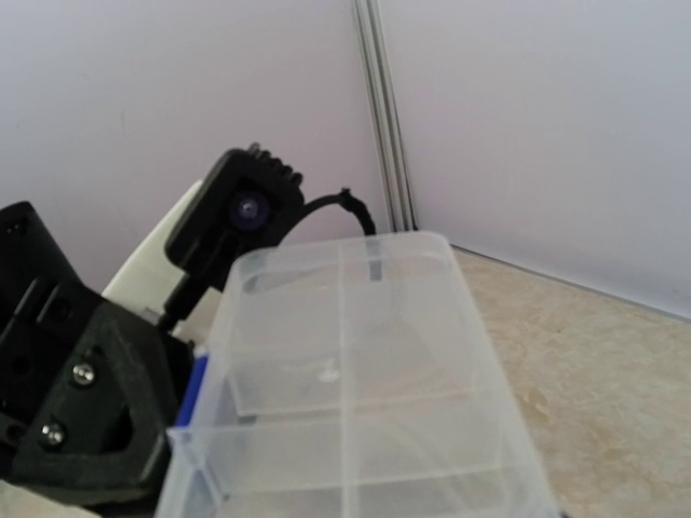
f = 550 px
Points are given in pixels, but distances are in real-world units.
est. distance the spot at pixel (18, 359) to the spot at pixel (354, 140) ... 0.783 m
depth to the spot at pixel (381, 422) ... 0.107 m
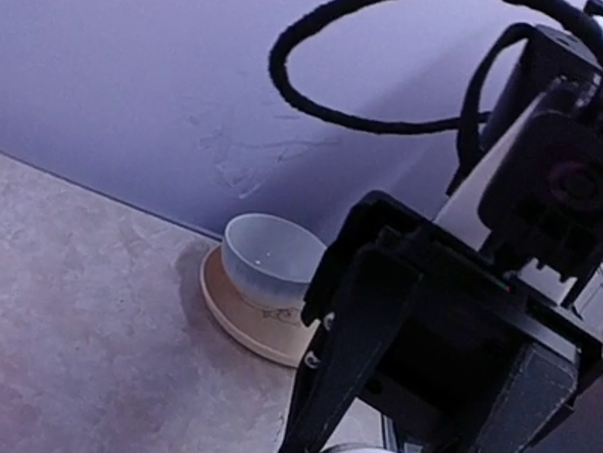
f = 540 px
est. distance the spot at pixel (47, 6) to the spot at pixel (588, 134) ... 0.695 m
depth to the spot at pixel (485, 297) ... 0.154 m
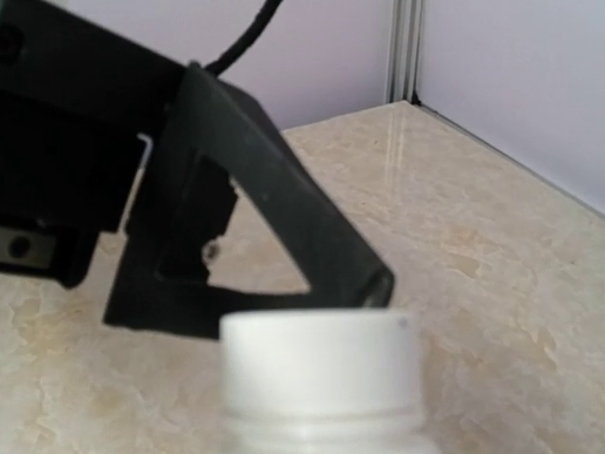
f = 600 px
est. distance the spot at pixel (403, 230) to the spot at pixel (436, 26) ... 0.380 m
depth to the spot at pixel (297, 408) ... 0.069 m
